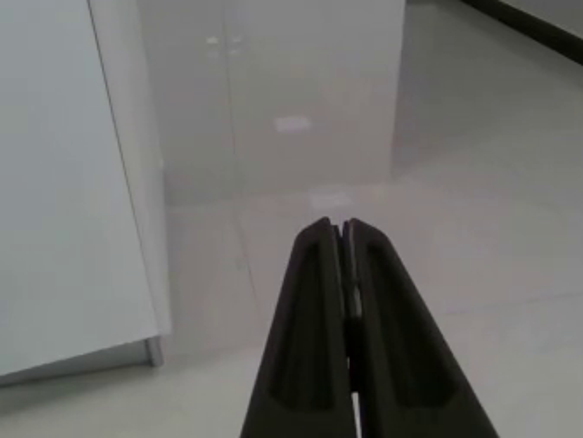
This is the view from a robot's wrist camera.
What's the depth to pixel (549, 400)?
869 mm from the camera.
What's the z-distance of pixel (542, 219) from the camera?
It's roughly 1254 mm from the lens.
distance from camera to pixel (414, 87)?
The depth is 1822 mm.
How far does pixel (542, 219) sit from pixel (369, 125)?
455 mm
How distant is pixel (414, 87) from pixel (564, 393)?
Approximately 1174 mm.
